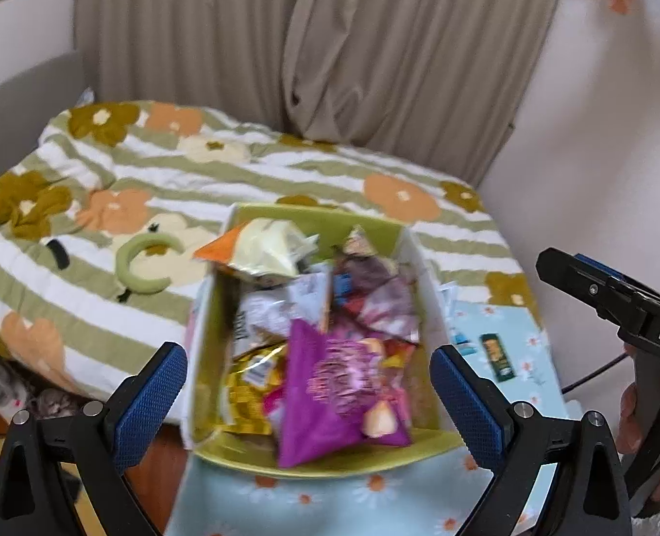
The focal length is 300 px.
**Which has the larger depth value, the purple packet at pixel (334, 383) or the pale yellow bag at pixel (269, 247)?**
The pale yellow bag.

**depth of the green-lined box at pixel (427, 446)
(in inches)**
Approximately 10.0in.

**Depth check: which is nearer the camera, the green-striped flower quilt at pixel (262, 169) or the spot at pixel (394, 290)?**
The spot at pixel (394, 290).

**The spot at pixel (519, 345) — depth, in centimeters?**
Approximately 53.7cm.

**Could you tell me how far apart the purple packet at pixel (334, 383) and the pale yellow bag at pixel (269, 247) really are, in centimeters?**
Approximately 14.8cm.

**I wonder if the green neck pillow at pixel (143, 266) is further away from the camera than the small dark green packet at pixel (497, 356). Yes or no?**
Yes.

